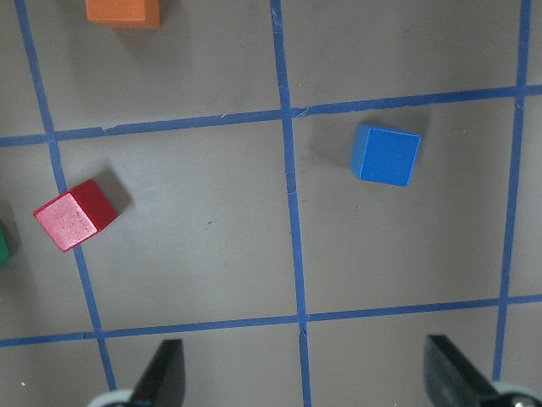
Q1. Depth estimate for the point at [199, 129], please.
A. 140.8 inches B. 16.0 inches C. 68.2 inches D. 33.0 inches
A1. B

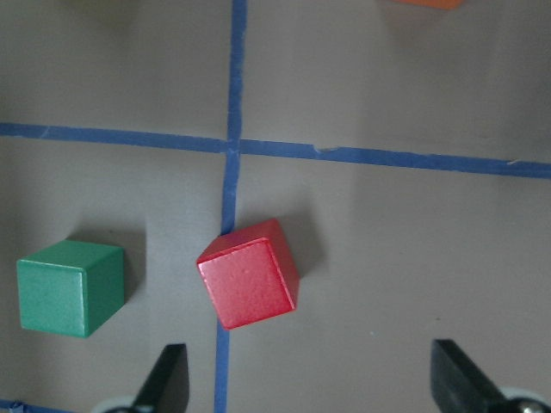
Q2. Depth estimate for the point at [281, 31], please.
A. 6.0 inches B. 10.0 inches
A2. B

